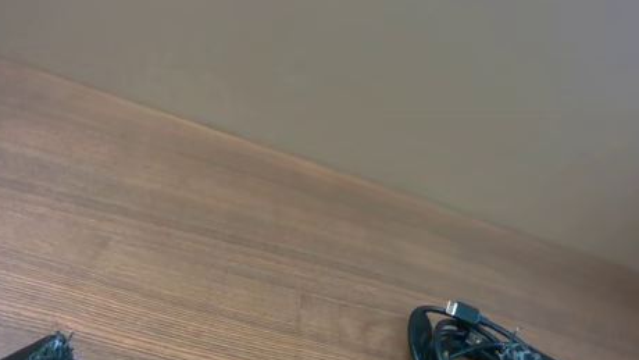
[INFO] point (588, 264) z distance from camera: 28.0 inches
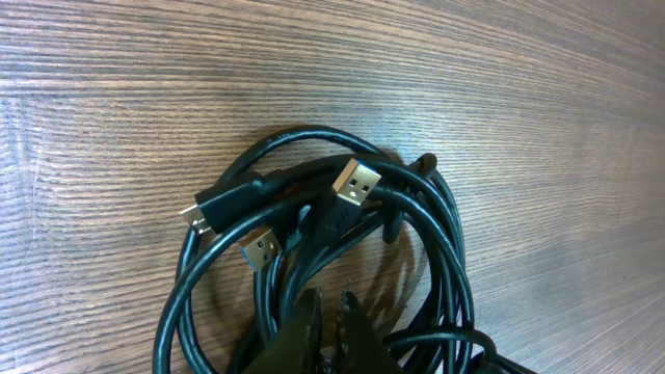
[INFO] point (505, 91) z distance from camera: 8.3 inches
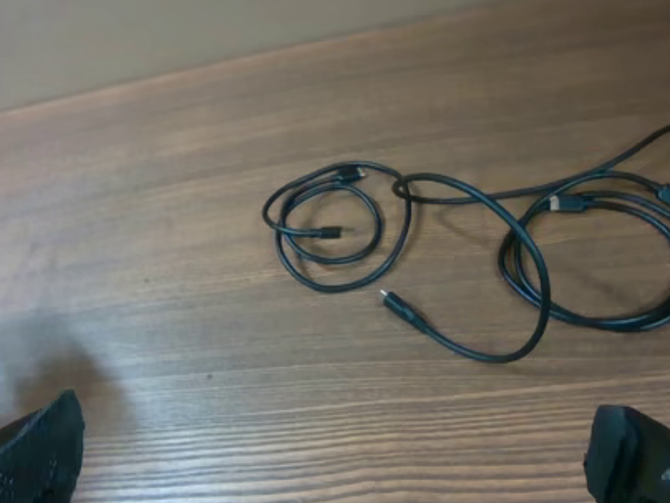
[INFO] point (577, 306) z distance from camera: 15.8 inches
